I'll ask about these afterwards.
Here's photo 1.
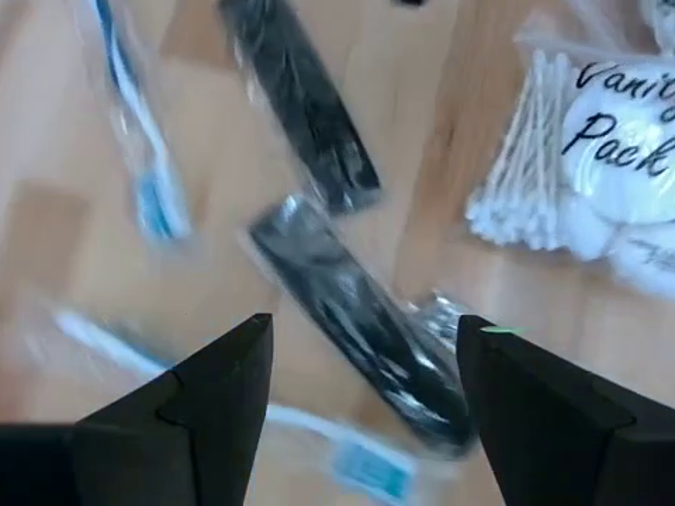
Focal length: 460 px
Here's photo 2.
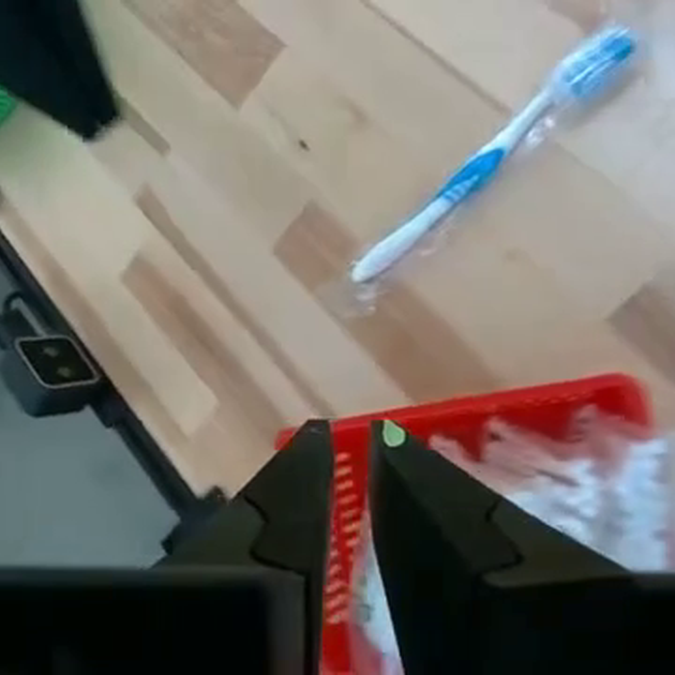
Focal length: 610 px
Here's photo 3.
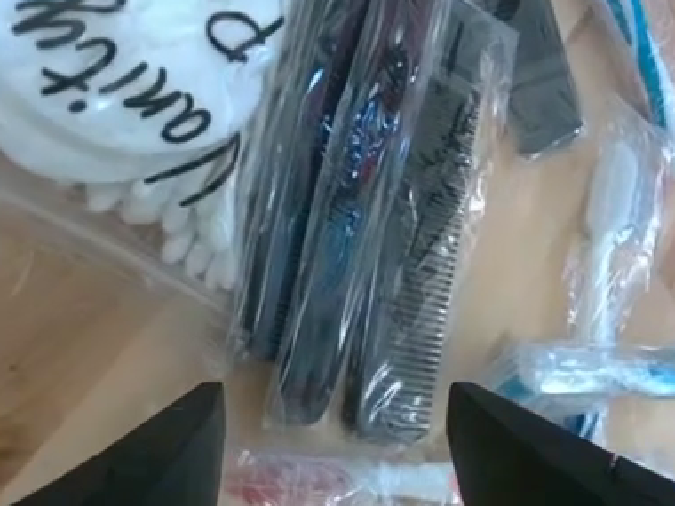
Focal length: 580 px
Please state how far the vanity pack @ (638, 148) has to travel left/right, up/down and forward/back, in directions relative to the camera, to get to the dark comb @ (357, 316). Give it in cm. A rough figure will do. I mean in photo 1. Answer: 10 centimeters left, 6 centimeters down, 2 centimeters forward.
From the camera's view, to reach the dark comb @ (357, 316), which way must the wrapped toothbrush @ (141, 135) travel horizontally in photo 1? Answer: Right.
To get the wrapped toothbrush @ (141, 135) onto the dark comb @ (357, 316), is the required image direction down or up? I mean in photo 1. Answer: Down.
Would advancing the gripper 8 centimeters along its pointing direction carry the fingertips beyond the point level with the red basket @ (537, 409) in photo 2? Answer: No.
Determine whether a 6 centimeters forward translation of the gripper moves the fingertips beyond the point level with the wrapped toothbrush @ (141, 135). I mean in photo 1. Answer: No.
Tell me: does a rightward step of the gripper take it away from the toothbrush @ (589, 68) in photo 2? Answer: No.
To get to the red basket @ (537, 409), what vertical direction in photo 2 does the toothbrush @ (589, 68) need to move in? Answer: Down.
